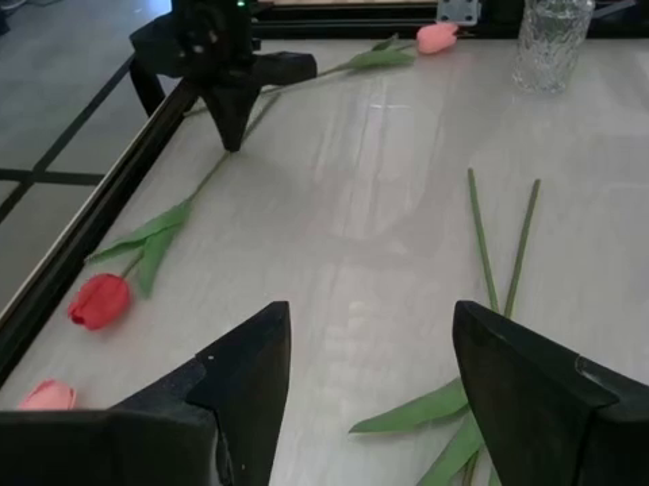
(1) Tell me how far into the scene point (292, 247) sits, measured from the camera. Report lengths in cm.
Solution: 36.8 cm
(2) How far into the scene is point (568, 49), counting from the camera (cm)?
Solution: 43.2 cm
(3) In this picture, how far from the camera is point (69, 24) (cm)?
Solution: 283.9 cm
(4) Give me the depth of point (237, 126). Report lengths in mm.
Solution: 415 mm
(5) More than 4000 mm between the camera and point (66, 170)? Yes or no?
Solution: no
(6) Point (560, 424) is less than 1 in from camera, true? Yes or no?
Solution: no
